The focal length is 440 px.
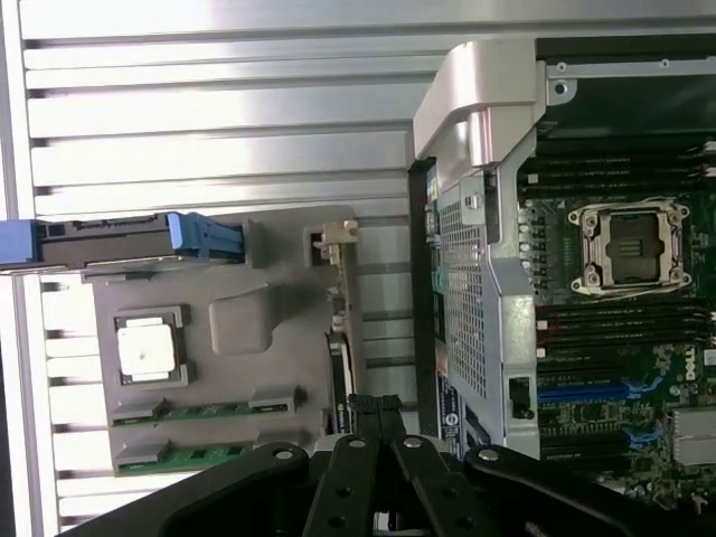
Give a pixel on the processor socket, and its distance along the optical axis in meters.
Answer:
(629, 247), 0.355 meters

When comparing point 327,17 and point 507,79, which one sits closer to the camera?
point 507,79

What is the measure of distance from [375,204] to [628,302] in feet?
0.73

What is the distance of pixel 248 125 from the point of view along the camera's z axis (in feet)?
1.20

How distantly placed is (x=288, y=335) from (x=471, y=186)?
0.677 ft

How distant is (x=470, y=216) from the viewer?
0.22m

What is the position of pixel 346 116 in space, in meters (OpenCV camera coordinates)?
(-0.009, -0.130, 0.365)

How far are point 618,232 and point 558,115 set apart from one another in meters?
0.12

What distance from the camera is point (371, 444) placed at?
0.11m

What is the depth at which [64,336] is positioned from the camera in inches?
14.45

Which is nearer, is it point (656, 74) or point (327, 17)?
point (656, 74)

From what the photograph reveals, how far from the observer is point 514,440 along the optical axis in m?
0.21

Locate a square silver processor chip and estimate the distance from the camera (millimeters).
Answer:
[147,345], 346 millimeters

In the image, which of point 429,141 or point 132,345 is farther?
point 132,345

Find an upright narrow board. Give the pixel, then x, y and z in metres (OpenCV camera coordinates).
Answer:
[336,370], at (-0.014, 0.064, 0.291)

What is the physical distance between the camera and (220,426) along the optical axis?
0.36m

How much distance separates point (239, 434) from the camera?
36.3 cm

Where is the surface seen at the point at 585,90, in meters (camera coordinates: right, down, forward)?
(0.117, -0.094, 0.223)

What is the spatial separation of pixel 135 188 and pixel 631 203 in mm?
406

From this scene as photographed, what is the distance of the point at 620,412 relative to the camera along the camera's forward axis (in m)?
0.36
